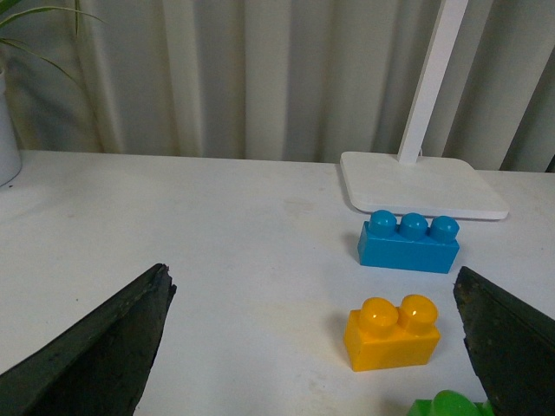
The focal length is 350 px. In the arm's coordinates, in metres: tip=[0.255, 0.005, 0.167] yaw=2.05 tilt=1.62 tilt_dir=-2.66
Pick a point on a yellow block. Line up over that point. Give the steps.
Yellow block: at (392, 331)
Going straight down, the gripper lands: below the picture
Offset right in the picture ≈ 0.077 m
Offset up in the picture ≈ 0.103 m
Picture right, in the arm's axes = (cos(yaw), sin(yaw)) = (cos(2.05), sin(2.05)) = (-0.461, 0.887)
Picture up, in the arm's axes = (-sin(yaw), cos(yaw)) = (-0.887, -0.461)
Move = offset right × picture right + offset up × picture up = 0.077 × (-0.461, 0.887) + 0.103 × (-0.887, -0.461) = (-0.127, 0.021) m
New position = tip + move = (0.255, 0.005) + (-0.127, 0.021) = (0.128, 0.026) m
Distance to move = √((-0.127)² + 0.021²) = 0.129 m
Lined up to begin with (within 0.02 m)? 0.129 ≥ 0.02, so no
